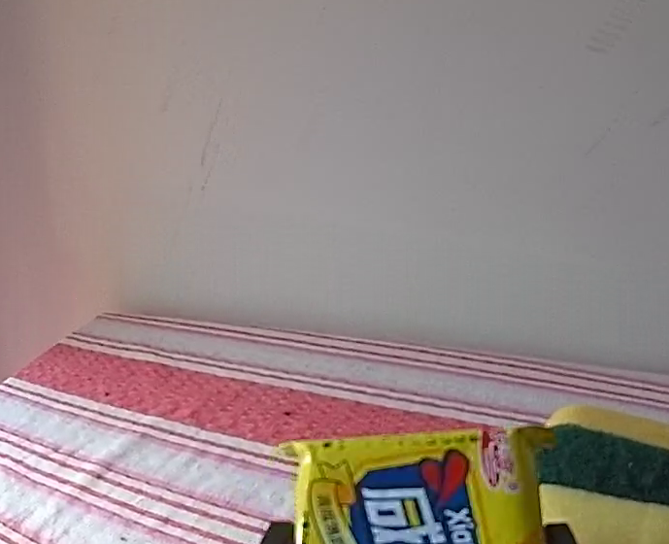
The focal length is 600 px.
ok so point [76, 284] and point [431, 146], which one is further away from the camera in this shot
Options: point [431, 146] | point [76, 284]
point [76, 284]
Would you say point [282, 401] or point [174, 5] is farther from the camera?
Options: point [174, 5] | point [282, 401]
point [174, 5]
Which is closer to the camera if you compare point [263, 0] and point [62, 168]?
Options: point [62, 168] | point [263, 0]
point [263, 0]
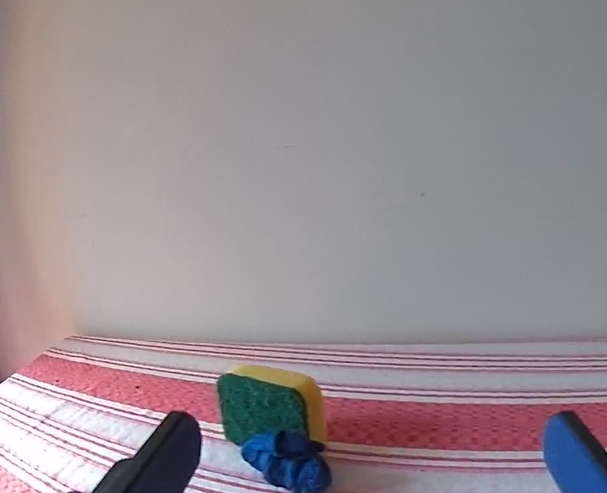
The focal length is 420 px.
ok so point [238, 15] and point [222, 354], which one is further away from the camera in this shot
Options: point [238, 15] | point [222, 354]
point [222, 354]
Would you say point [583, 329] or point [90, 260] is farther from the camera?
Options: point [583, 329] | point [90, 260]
point [90, 260]
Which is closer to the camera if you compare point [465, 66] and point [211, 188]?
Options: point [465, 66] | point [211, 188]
point [465, 66]
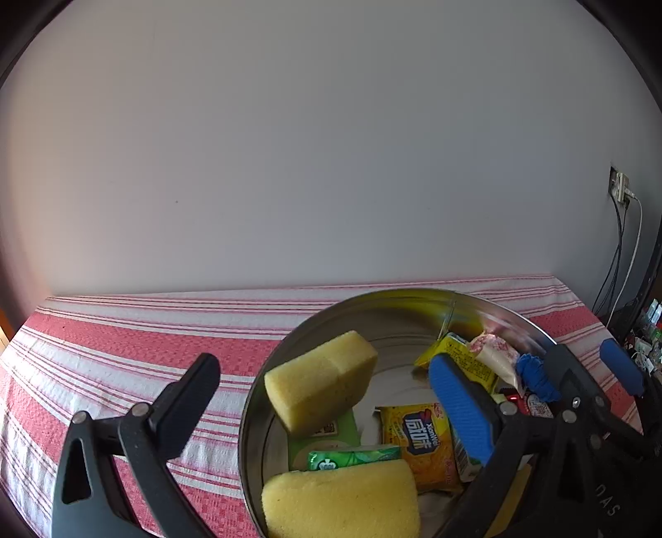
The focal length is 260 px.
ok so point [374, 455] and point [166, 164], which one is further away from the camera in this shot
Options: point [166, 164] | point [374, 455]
point [166, 164]
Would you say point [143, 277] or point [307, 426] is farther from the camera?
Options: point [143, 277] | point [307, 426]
point [143, 277]
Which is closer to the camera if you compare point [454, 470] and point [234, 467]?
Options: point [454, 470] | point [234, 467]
point [454, 470]
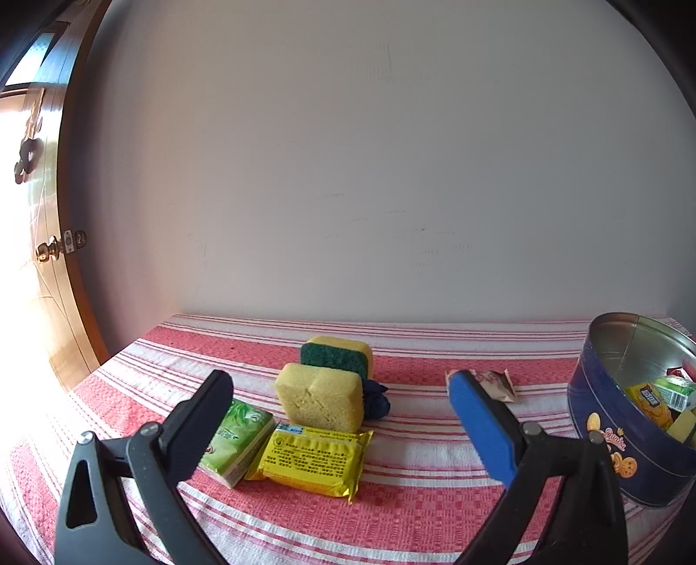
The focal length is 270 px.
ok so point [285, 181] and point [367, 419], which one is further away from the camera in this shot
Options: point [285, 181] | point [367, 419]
point [285, 181]
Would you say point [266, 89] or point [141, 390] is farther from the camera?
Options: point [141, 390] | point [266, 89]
point [266, 89]
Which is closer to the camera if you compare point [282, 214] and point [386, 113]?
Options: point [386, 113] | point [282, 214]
point [386, 113]
